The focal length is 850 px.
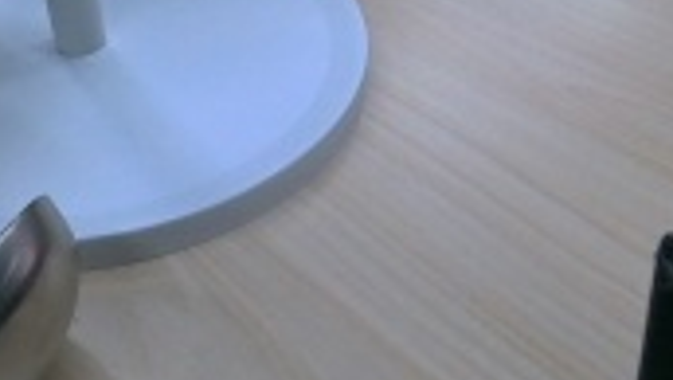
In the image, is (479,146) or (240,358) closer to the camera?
(240,358)

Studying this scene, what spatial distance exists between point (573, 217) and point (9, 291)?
16.7 cm

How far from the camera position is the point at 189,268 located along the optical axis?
240 mm

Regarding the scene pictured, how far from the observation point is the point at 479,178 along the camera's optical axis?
0.274 meters

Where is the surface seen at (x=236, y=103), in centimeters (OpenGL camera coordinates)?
(-3.4, 2.8, -28.1)

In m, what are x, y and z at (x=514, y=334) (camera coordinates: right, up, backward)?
(0.045, -0.038, -0.228)

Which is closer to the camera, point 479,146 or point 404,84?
point 479,146

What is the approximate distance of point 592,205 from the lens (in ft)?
0.875

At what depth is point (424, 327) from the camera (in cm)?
22.9

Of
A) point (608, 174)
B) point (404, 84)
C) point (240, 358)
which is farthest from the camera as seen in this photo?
point (404, 84)

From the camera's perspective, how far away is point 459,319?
232mm

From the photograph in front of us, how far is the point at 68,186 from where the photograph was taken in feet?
0.815

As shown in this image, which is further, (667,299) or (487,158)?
(487,158)

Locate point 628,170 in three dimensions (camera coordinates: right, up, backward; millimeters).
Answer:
(90, 6, -280)

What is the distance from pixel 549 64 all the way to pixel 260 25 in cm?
10.6

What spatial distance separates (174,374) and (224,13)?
157 millimetres

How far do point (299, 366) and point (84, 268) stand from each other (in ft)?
0.227

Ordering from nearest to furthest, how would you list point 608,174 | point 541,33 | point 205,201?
point 205,201 → point 608,174 → point 541,33

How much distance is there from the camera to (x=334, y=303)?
0.233 meters

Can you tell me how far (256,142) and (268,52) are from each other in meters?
0.050

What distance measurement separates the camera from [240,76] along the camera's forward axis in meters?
0.293

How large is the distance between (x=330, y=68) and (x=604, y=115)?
3.66 inches

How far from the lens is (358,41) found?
0.310 metres
